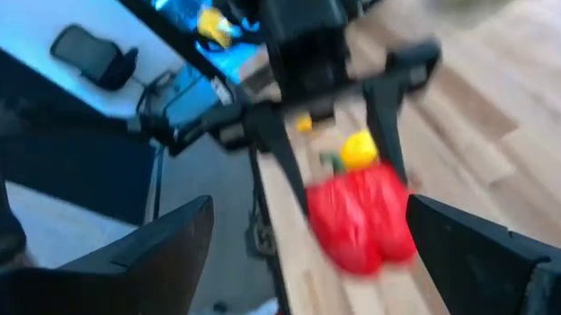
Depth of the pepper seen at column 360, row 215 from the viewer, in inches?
Roughly 7.0 inches from the viewpoint.
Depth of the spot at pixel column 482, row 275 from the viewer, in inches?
Roughly 2.8 inches from the viewpoint.
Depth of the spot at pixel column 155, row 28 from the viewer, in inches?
Roughly 24.3 inches from the viewpoint.
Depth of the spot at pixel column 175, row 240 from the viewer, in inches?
Roughly 3.0 inches from the viewpoint.
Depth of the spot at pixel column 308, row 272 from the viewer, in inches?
Roughly 17.9 inches from the viewpoint.
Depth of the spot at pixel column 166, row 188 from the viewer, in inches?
Roughly 100.3 inches from the viewpoint.
